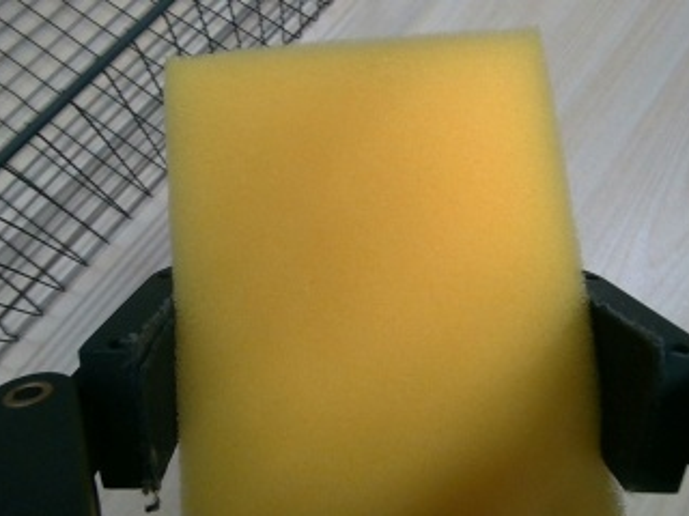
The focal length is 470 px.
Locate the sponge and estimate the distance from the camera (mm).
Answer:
[375,280], 68 mm

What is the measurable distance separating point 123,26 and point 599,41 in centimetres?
23.8

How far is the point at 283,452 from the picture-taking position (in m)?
0.067

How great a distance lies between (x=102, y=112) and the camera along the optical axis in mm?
214

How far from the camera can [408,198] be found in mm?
69

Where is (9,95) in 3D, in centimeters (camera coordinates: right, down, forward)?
(-15.8, -7.7, 21.3)

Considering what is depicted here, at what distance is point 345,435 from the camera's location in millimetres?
67

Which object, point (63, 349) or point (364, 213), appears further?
point (63, 349)

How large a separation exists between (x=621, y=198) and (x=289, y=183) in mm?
201

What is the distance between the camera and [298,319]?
0.067 meters

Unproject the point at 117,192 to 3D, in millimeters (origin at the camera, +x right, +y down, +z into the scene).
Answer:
(-102, -29, 205)

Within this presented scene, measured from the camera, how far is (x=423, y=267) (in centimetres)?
6.9

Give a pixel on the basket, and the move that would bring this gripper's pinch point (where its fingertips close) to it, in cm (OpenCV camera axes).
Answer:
(3,162), offset (-9.9, -3.4, 1.0)

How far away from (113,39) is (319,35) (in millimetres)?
101

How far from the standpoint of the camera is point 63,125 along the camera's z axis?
0.211m

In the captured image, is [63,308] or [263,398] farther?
[63,308]

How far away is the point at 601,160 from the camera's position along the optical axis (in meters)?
0.222

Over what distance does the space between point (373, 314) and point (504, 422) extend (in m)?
0.025

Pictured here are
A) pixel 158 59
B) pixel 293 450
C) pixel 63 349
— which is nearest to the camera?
pixel 293 450
